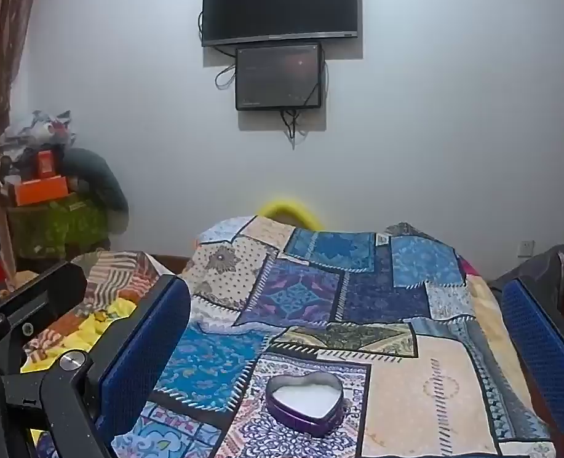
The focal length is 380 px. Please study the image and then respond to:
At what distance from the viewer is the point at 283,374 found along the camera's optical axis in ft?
1.611

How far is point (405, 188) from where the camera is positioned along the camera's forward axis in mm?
1671

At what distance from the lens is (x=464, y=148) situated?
155.5 cm

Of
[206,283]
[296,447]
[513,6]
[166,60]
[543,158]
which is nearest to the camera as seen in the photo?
[296,447]

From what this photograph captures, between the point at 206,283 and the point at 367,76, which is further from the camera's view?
the point at 367,76

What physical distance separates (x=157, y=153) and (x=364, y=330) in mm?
1537

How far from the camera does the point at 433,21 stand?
4.604 ft

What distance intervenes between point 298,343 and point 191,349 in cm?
17.8

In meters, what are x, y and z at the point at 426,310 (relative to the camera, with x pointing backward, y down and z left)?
(-0.803, 0.191, -0.318)

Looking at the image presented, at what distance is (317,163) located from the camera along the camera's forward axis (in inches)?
67.68

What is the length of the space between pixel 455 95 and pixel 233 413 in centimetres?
156.2

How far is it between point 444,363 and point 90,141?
6.802 ft

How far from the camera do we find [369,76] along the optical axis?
60.82 inches

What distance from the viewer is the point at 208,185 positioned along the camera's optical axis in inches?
73.37

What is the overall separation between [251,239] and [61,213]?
115.4 cm

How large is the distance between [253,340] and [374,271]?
0.438 metres

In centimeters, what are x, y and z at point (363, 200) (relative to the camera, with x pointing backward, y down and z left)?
(-172.8, -13.2, -37.7)

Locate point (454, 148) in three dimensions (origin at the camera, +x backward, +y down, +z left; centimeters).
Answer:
(-156.5, -35.5, -77.8)

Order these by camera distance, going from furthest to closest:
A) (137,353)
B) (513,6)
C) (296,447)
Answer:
(513,6) > (296,447) > (137,353)

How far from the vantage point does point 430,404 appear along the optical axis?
45.5cm

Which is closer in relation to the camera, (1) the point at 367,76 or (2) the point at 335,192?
(1) the point at 367,76

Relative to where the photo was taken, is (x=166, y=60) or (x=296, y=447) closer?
(x=296, y=447)

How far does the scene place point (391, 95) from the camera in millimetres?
1552
